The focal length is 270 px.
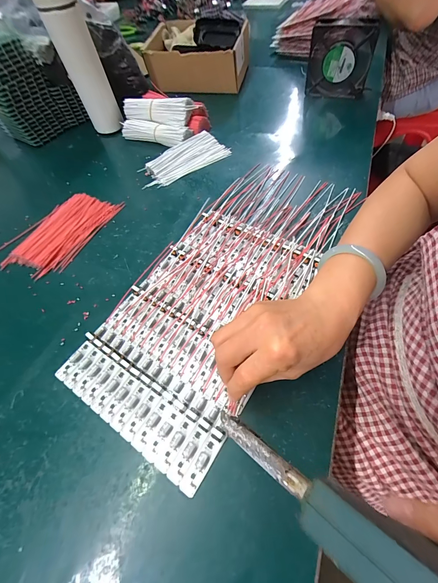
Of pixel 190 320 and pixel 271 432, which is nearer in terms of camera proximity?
pixel 271 432

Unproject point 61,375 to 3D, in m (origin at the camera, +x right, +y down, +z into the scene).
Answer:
(-0.172, 0.091, 0.307)

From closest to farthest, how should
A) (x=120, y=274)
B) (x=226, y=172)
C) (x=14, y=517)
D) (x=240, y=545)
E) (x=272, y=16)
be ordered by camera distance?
(x=240, y=545), (x=14, y=517), (x=120, y=274), (x=226, y=172), (x=272, y=16)

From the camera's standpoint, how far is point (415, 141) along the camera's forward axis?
119.9 centimetres

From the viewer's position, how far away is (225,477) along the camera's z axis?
24.1 centimetres

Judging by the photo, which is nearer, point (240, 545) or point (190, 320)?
point (240, 545)

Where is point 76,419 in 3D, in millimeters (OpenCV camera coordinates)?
(-142, 128, 282)

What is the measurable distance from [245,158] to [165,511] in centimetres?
50.9

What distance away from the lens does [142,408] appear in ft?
0.893

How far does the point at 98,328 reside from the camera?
0.328m

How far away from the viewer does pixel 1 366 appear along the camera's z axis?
1.044ft

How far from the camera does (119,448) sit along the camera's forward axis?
0.264m

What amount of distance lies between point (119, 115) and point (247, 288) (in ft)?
1.849

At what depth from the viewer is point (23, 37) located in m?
0.451

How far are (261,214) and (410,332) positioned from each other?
0.809 ft

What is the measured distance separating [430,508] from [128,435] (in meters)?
0.238

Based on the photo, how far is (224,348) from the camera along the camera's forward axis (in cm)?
23.3

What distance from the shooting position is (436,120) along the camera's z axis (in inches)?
37.75

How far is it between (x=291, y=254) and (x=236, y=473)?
0.246 meters

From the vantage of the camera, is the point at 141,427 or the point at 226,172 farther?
the point at 226,172

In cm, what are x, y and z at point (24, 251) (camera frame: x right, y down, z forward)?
(-27.7, -5.9, 39.6)

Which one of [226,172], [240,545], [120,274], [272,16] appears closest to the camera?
[240,545]

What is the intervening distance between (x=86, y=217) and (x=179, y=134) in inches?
9.19
